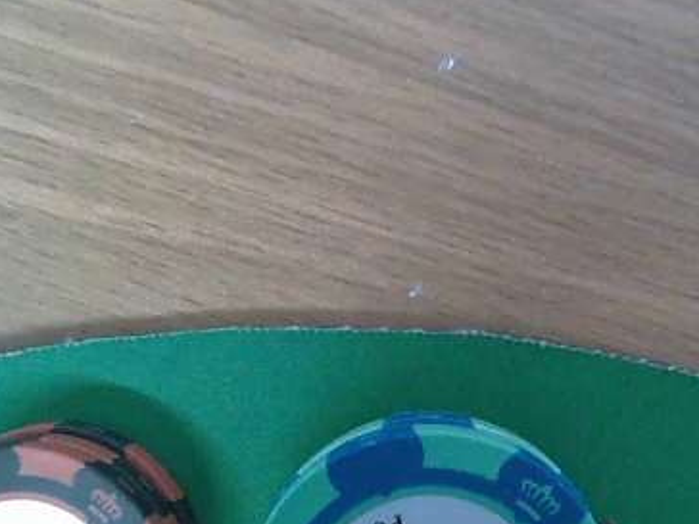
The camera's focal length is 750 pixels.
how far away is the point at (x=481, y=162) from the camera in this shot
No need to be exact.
0.10 metres

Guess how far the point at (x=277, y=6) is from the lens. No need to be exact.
0.11 metres

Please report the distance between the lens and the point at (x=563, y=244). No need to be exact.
0.10 metres

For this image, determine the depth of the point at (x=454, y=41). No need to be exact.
0.10 metres

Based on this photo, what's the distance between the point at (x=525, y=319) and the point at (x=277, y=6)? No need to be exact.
0.05 metres

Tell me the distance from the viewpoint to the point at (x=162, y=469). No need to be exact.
0.11 metres

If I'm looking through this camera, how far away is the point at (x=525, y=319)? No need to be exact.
0.10 metres

